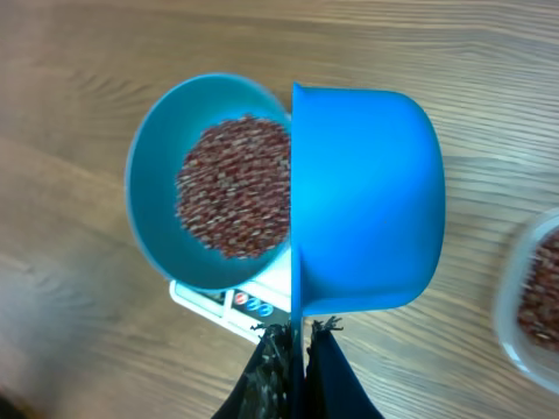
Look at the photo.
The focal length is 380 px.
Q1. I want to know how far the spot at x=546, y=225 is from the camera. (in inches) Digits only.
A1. 8.4

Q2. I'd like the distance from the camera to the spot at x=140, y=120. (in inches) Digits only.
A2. 18.4

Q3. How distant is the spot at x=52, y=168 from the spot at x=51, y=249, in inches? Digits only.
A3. 4.4

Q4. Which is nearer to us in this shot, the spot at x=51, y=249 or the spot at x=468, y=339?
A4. spot at x=468, y=339

